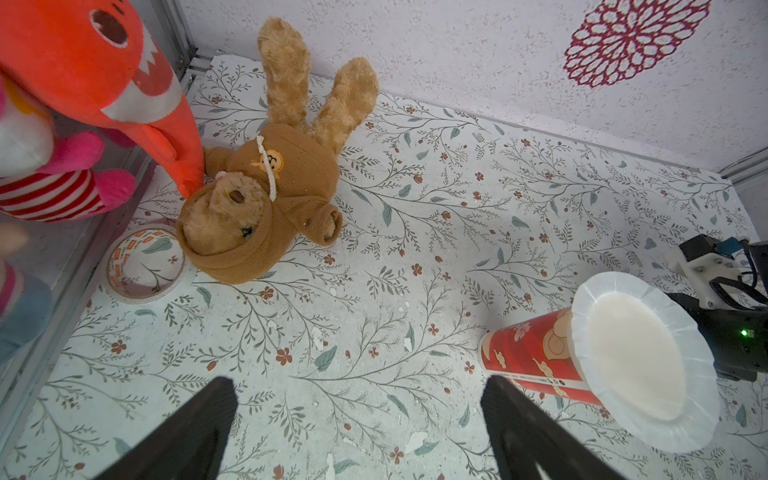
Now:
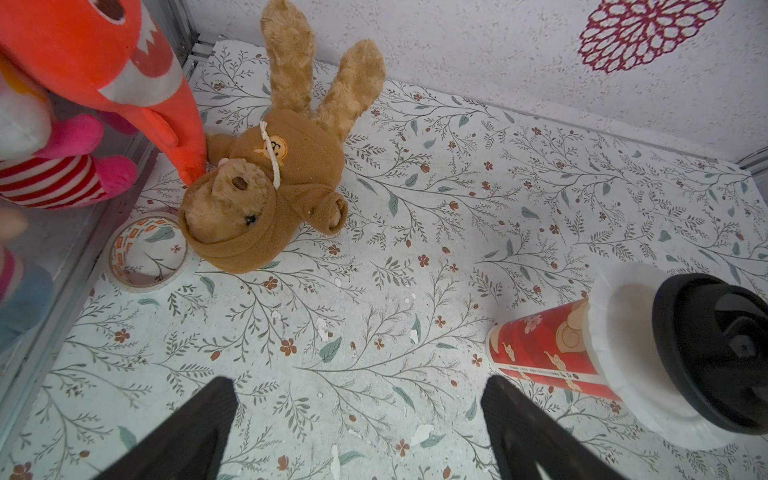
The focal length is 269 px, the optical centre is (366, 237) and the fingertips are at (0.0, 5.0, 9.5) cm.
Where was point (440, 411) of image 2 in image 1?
[433, 418]
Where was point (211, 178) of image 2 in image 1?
[209, 191]
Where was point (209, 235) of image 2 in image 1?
[206, 247]
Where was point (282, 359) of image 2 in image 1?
[278, 368]
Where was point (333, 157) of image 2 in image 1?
[328, 170]
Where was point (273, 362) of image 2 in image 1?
[269, 371]
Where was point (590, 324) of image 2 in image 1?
[573, 332]
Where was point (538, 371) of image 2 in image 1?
[527, 377]
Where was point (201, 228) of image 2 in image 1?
[198, 240]
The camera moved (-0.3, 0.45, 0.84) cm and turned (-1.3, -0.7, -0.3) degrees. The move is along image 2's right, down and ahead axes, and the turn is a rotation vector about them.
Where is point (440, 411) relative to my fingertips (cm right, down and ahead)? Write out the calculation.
Same point in image 1: (433, 418)
Lens distortion: small
With the camera's turn undone = (433, 418) rotated by (1.3, 0.7, 0.3) degrees = (435, 410)
Disparity in x = 435 - 440 = -5 px, too small to triangulate
Estimated depth ≈ 30.7 cm
Right of the camera ≈ 8.5 cm
Down from the camera ≈ 18.6 cm
From the fingertips = (right, down, depth) - fingertips = (8.5, 18.6, 30.7) - (0.0, 5.0, 9.5) = (8.5, 13.6, 21.2) cm
Between the fingers? no
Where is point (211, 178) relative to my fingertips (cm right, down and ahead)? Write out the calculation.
Same point in image 1: (209, 191)
Lens distortion: small
With the camera's turn undone = (209, 191) rotated by (1.3, 0.7, 0.3) degrees = (213, 184)
Disparity in y = 184 - 178 = 6 px, too small to triangulate
Estimated depth ≈ 28.1 cm
Right of the camera ≈ -16.1 cm
Down from the camera ≈ -5.8 cm
From the fingertips = (right, down, depth) - fingertips = (-16.1, -5.8, 28.1) - (0.0, 5.0, 9.5) = (-16.1, -10.8, 18.6) cm
Between the fingers? no
